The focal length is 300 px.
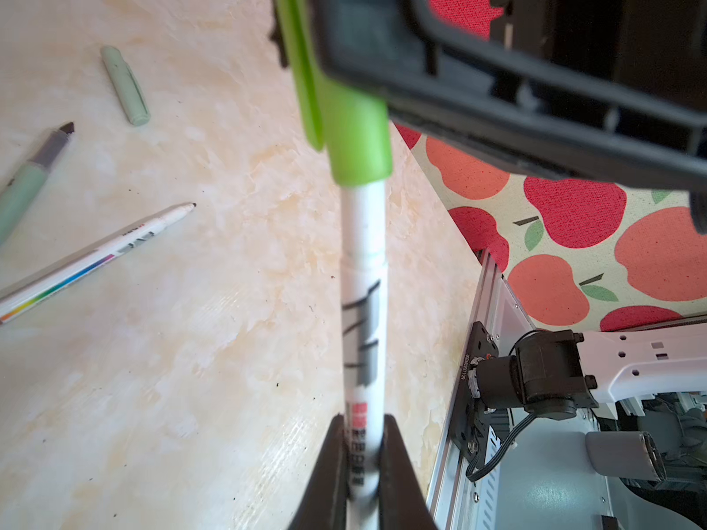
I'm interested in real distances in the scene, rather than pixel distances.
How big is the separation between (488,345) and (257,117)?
0.46 metres

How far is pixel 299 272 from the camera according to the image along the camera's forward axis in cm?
29.6

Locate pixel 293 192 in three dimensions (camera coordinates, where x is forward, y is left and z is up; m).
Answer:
(0.324, 0.065, 0.074)

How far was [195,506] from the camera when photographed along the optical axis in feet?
0.62

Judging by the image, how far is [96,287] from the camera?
0.622ft

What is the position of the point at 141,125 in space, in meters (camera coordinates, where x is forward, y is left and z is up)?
(0.238, 0.168, 0.104)

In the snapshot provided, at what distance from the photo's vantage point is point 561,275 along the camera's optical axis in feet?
2.01

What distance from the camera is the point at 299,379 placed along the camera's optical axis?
0.854ft

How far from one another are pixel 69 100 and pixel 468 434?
49.9cm

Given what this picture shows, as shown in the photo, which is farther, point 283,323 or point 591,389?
point 591,389

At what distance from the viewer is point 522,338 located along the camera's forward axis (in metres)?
0.40

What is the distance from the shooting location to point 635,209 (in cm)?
49.6

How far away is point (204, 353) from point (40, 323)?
0.09m

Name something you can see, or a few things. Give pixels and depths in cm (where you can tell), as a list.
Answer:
- white printed pen (363,298): 6.1 cm
- lime cap (357,137)

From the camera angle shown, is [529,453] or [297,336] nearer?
[297,336]

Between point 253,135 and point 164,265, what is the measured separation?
162 mm

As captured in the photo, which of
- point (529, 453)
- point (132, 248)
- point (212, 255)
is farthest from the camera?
point (529, 453)

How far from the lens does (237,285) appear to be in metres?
0.25
